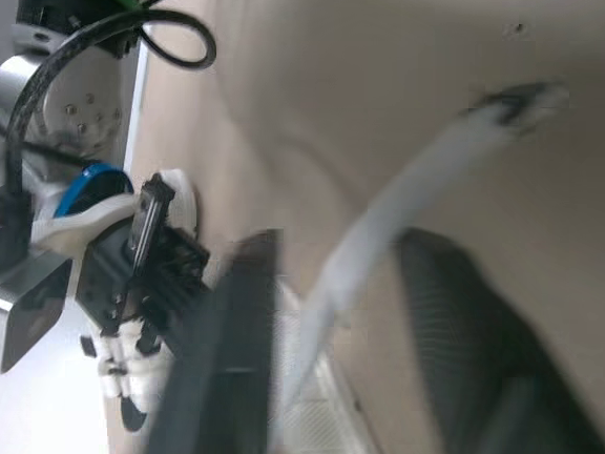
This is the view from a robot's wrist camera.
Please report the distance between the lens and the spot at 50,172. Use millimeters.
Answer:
234 millimeters
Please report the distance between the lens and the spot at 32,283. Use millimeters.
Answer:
166 millimeters
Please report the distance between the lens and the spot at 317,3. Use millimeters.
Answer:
214 millimeters
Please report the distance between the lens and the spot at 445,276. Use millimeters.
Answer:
74 millimeters
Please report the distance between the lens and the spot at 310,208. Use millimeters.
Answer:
207 millimeters
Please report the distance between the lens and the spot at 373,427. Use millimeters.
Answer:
159 millimeters
